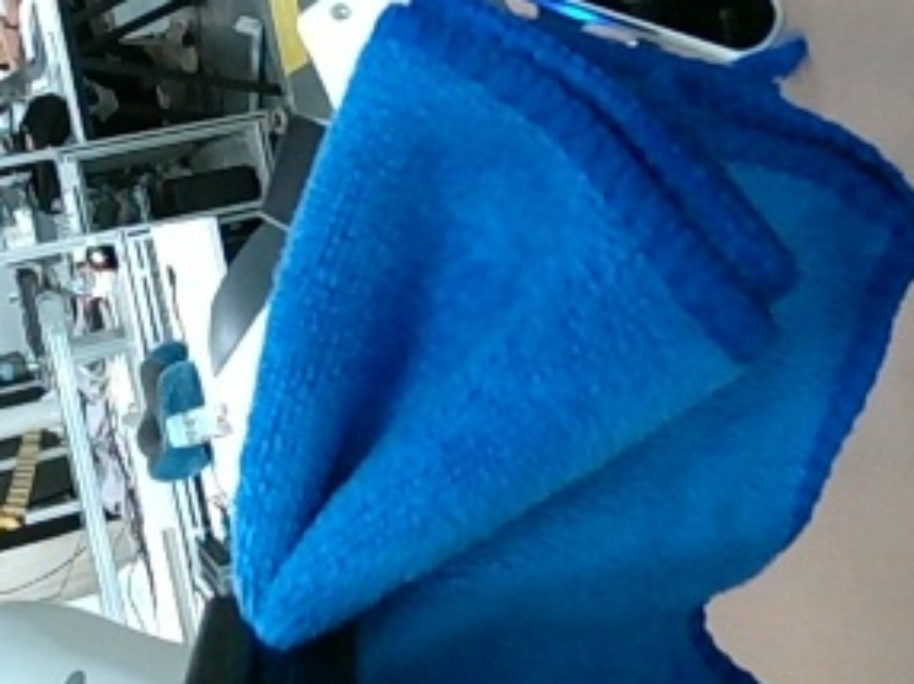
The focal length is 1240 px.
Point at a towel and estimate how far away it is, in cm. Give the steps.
Location: (592, 282)
Edge pixels: (261, 370), (828, 469)
Span in pixels = sqrt((828 - 261)**2 + (469 - 370)**2) = 576 px
Actual span ~ 7.6 cm
Distance = focal length * actual span / span in pixels = 1240 * 7.6 / 576 = 16.4 cm
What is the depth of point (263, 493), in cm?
15.4
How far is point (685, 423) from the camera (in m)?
0.160
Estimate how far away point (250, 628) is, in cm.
15.0
